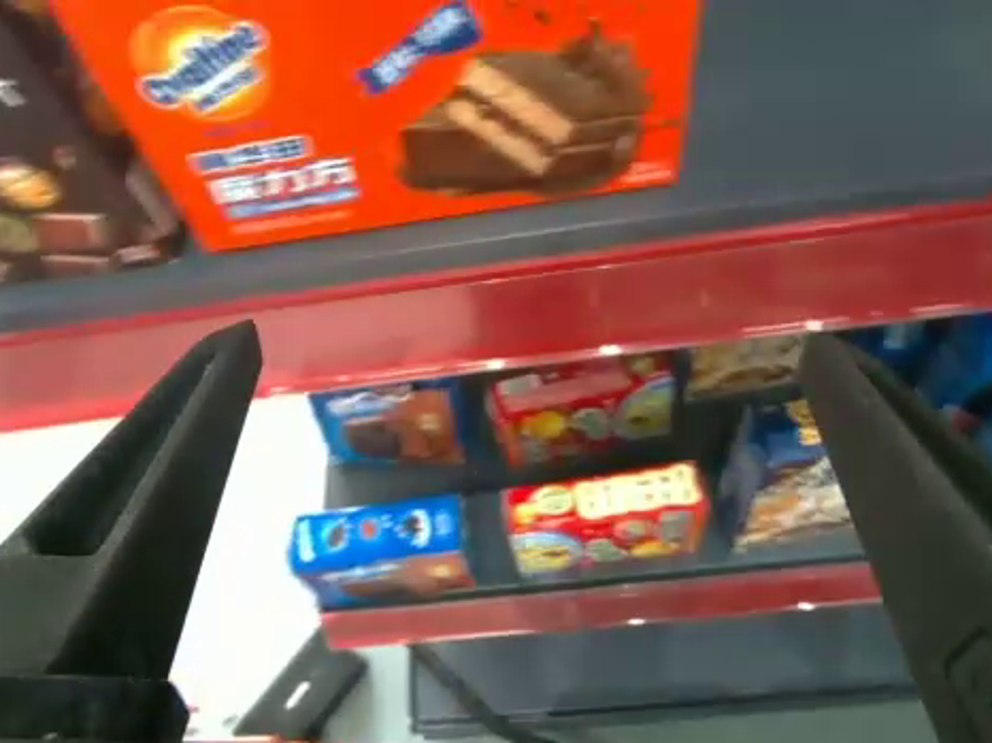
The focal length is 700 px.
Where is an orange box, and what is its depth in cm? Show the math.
Position in the image: (331, 116)
Edge pixels: (126, 125), (684, 125)
Size in the image = 684 - 126 = 558 px
Physical size: about 17.6 cm
Depth = focal length * physical size / size in the image = 700 * 17.6 / 558 = 22.1 cm
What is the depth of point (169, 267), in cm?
26.3
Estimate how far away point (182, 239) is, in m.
0.263
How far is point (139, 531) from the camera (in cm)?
8.4
